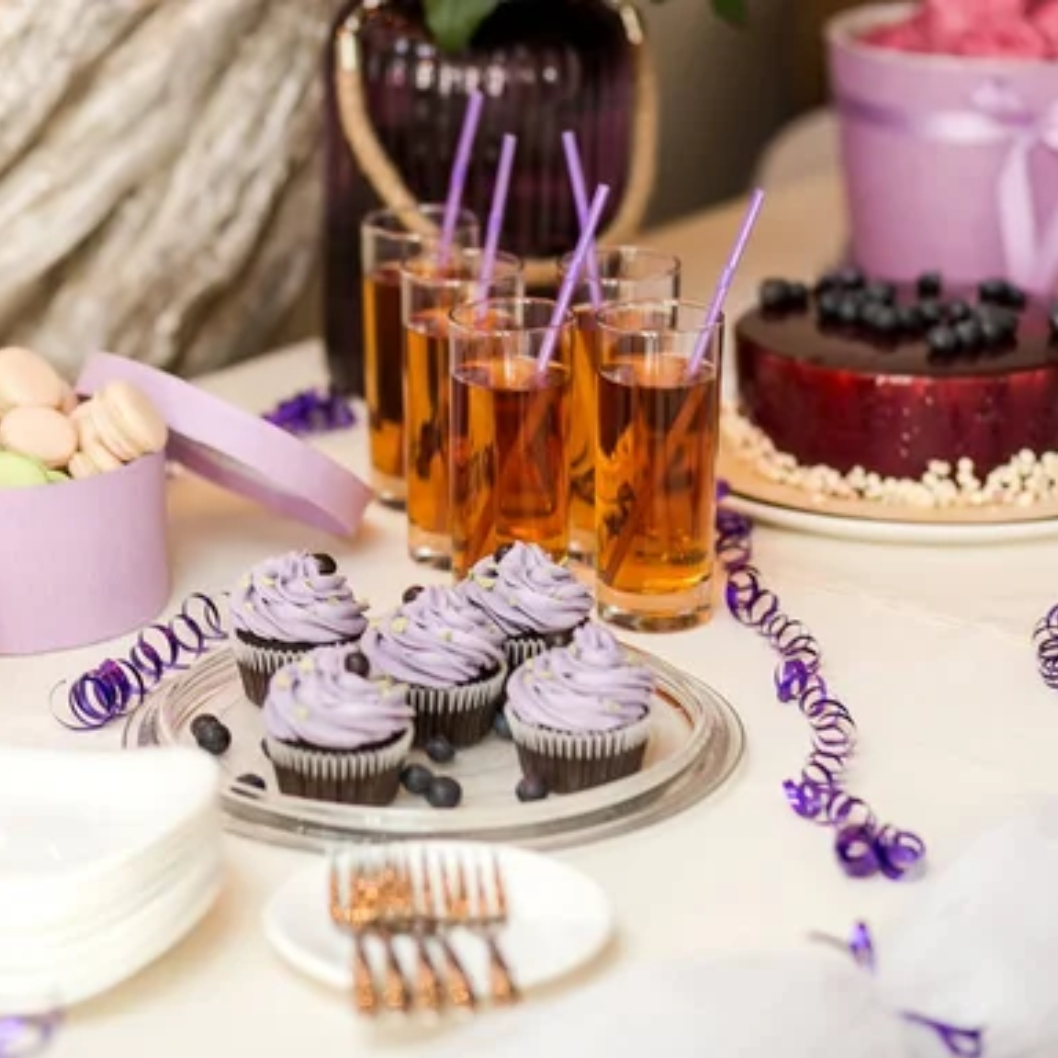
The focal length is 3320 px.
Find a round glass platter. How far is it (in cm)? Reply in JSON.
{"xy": [478, 770], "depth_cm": 148.5}
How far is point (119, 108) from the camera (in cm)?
189.6
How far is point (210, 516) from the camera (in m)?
1.808
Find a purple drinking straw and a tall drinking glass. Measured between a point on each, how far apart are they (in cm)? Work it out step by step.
Purple drinking straw: pixel (725, 282), depth: about 157.4 cm
Tall drinking glass: pixel (657, 464), depth: about 159.8 cm
Offset across the image: about 9.1 cm
Depth offset = 159.8 - 157.4 = 2.4 cm
Distance = sqrt(offset across the image^2 + depth offset^2) = sqrt(9.1^2 + 2.4^2) = 9.4 cm
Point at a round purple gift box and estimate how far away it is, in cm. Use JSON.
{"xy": [61, 560], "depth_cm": 160.3}
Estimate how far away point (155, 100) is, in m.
1.914
